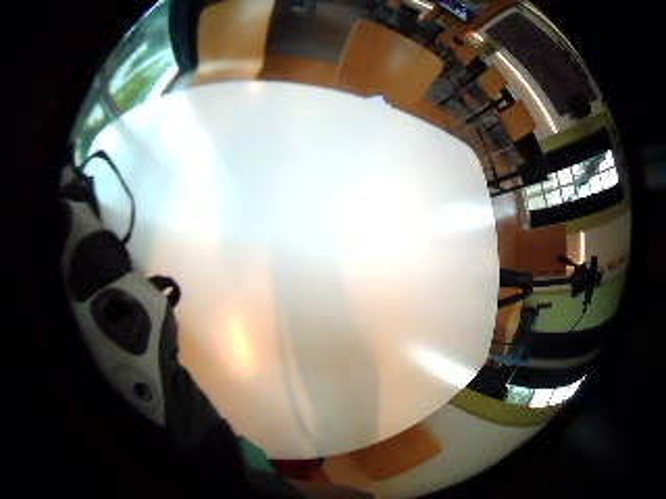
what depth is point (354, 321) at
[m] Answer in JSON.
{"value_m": 0.187}
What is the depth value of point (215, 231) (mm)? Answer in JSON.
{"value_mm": 153}
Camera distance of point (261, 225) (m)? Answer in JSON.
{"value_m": 0.171}
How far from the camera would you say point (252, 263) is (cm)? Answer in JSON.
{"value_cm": 16.3}
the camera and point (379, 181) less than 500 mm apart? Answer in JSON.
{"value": true}
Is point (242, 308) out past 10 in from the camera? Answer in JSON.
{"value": false}
